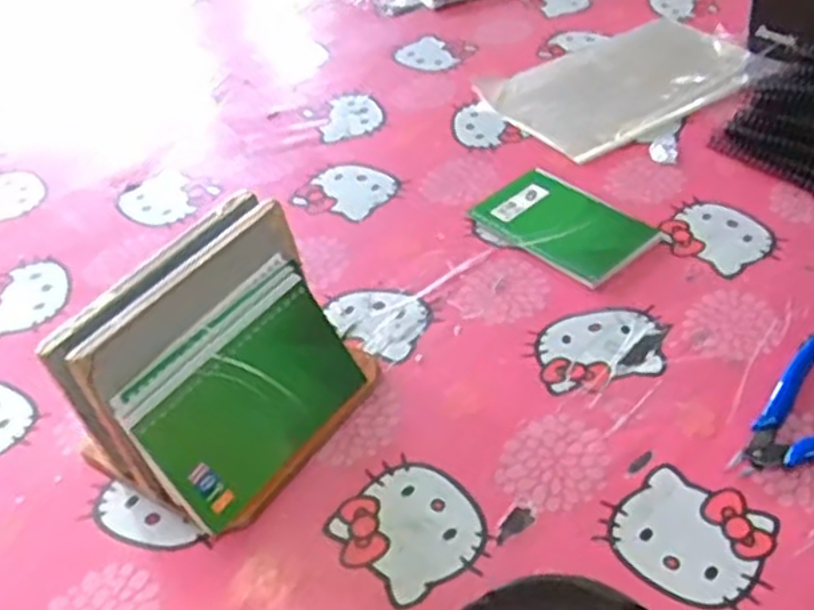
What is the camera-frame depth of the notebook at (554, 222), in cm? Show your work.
Edges: (469, 214), (661, 239)
True size parallel to the image plane ≈ 14.9 cm
Size in the image = √((661 - 469)² + (239 - 214)²) = 194 px
Focal length ≈ 850 px
Distance from the camera = focal length × true size / size in the image = 850 × 14.9 / 194 = 65.3 cm
